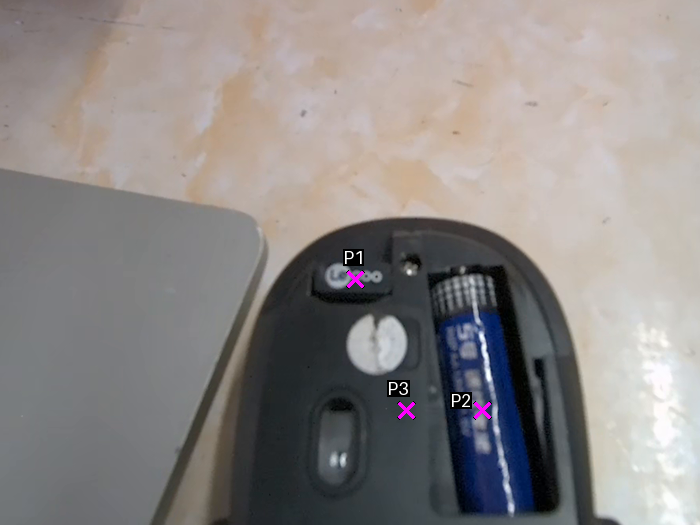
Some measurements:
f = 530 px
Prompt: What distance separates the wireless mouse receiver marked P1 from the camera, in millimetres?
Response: roughly 95 millimeters

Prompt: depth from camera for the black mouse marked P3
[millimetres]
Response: roughly 84 millimeters

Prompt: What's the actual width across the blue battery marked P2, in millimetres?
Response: roughly 11 millimeters

